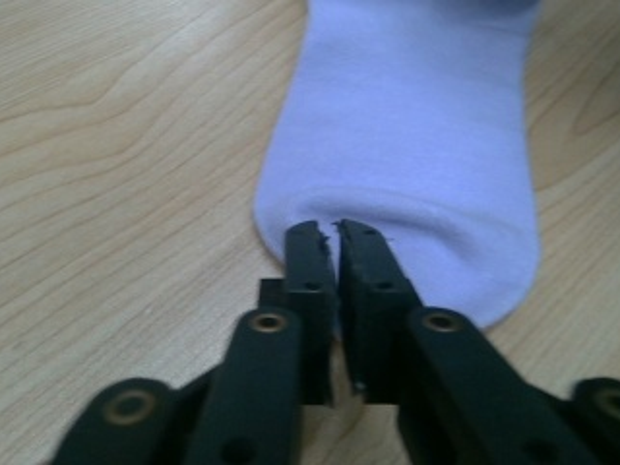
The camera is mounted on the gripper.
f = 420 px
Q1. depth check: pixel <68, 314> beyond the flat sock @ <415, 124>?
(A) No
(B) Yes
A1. (A) No

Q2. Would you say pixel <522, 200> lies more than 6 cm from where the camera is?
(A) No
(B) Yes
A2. (B) Yes

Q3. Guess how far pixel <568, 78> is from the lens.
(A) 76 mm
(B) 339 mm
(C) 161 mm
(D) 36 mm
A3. (C) 161 mm

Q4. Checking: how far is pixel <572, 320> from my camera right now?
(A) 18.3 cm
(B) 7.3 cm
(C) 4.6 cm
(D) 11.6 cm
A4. (D) 11.6 cm

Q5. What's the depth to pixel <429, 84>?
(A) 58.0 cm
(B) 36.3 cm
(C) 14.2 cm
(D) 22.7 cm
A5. (C) 14.2 cm

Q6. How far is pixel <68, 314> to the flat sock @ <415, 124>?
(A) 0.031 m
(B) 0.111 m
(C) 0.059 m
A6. (B) 0.111 m

